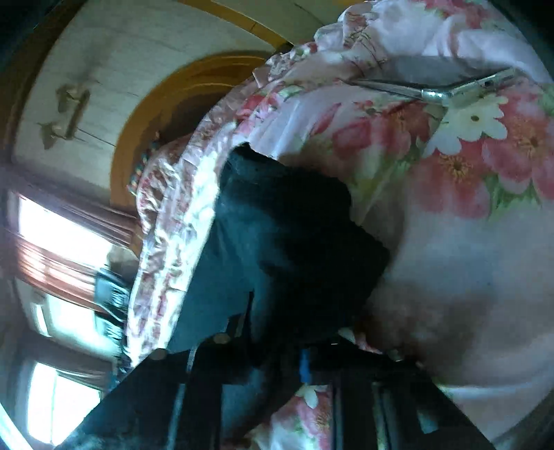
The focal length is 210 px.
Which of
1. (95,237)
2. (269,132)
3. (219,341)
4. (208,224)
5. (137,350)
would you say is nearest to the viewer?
(219,341)

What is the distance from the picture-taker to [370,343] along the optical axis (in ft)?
0.284

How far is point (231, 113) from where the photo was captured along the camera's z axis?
0.577m

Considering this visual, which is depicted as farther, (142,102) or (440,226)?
(142,102)

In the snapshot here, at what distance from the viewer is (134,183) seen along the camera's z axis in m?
1.426

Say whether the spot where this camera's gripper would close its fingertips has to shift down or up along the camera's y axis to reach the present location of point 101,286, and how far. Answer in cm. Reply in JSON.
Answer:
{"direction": "down", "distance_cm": 46.7}

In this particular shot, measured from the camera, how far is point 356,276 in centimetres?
8.9

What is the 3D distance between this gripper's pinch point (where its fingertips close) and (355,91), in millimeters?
168

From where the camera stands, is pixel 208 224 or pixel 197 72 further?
pixel 197 72

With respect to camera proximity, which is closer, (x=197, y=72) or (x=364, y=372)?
(x=364, y=372)

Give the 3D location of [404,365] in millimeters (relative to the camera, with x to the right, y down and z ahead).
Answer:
(50, 48, 61)

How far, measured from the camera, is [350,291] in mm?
90

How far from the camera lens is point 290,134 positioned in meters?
0.171

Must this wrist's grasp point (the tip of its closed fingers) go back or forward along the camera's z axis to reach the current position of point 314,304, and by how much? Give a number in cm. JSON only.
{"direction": "back", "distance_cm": 3.9}

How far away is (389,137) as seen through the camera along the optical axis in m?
0.088

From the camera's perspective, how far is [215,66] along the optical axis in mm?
1292

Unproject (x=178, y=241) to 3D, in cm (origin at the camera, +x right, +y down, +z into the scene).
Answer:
(-24.2, 0.0, 49.5)

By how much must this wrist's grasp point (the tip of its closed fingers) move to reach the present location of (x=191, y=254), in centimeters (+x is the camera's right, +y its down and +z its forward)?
(-16.3, -1.0, 26.3)

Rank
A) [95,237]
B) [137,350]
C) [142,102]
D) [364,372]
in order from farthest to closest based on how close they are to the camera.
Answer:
[95,237]
[142,102]
[137,350]
[364,372]

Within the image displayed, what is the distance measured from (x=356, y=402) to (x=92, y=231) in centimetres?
224.9

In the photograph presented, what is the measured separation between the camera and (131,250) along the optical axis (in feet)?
5.891

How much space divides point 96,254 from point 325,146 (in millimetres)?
2552

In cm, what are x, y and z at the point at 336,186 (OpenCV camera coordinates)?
(3.2, -2.9, 10.6)

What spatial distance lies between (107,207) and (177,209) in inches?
57.27

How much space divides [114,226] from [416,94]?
2.130 meters

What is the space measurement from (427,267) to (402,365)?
1.55 inches

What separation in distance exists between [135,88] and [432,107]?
2.073 meters
